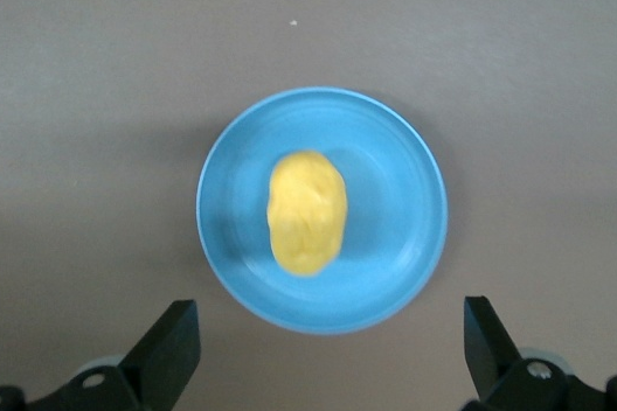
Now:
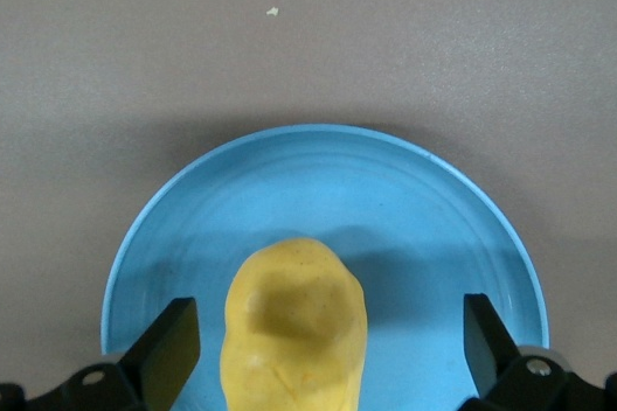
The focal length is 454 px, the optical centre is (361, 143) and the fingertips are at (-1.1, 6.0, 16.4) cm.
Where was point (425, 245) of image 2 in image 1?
[382, 160]
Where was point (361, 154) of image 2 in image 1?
[345, 106]
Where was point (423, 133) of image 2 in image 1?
[381, 95]
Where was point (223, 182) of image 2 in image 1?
[263, 123]
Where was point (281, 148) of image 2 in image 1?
[297, 102]
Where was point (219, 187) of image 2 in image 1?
[261, 125]
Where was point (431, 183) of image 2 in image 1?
[385, 124]
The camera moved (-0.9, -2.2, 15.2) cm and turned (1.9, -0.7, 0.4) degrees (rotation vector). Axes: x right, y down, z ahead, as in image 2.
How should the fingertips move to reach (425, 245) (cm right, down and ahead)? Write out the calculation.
Match in image 1: (382, 160)
Lens distortion: small
With the camera's turn undone = (382, 160) rotated by (-1.9, 0.7, -0.4) degrees = (388, 175)
Parallax in y = 175 − 245 = -70 px
Pixels from centre = 175 − 143 = 32 px
Depth = (focal length × move down − pixels from centre × move ahead) / parallax = (454 × (-2.2) − 32 × 15.2) / (-70) = (-998.8 − 486.4) / (-70) = -1485.2 / (-70) = 21.2 cm
Right of the camera = (x − centre x) × depth / focal length = (425 − 361) × 21.2 / 454 = 3.0 cm
Down from the camera = (y − centre y) × depth / focal length = (245 − 143) × 21.2 / 454 = 4.8 cm
Offset = (right, down, depth) − fingertips = (3.0, 4.8, 21.2) − (-1.1, 6.0, 16.4) = (4.1, -1.2, 4.8) cm
Between the fingers? no
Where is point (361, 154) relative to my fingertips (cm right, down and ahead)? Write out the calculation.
Match in image 1: (345, 106)
Lens distortion: small
With the camera's turn undone = (345, 106) rotated by (-1.9, 0.7, -0.4) degrees = (350, 121)
Parallax in y = 121 − 154 = -33 px
Pixels from centre = 121 − 143 = -22 px
Depth = (focal length × move down − pixels from centre × move ahead) / parallax = (454 × (-2.2) − (-22) × 15.2) / (-33) = (-998.8 − (-334.4)) / (-33) = -664.4 / (-33) = 20.1 cm
Right of the camera = (x − centre x) × depth / focal length = (361 − 361) × 20.1 / 454 = 0.0 cm
Down from the camera = (y − centre y) × depth / focal length = (154 − 143) × 20.1 / 454 = 0.5 cm
Offset = (right, down, depth) − fingertips = (0.0, 0.5, 20.1) − (-1.1, 6.0, 16.4) = (1.1, -5.5, 3.7) cm
Between the fingers? no
